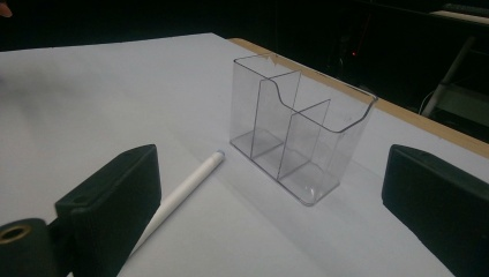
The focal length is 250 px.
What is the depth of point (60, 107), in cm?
33.0
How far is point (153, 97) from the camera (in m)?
0.381
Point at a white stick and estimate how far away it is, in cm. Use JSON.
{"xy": [183, 189], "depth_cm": 22.6}
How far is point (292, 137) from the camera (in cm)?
21.9
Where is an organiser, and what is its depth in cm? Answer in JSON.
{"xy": [299, 119], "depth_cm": 20.5}
